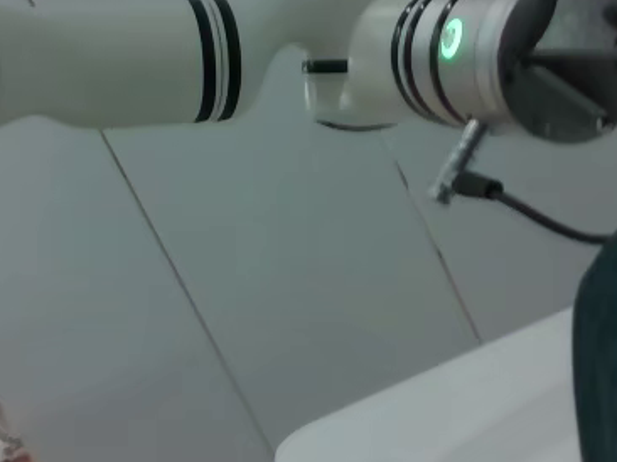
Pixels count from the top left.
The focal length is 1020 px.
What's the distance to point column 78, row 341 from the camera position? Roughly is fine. I'd estimate 1.41 meters.
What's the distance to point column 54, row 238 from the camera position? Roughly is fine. I'd estimate 1.38 meters.
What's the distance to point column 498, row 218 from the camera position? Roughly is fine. I'd estimate 1.33 meters.
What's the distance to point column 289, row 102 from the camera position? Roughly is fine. I'd estimate 1.32 meters.
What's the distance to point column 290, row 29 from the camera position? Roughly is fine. I'd estimate 0.46 meters.
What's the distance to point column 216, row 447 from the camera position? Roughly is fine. I'd estimate 1.42 meters.
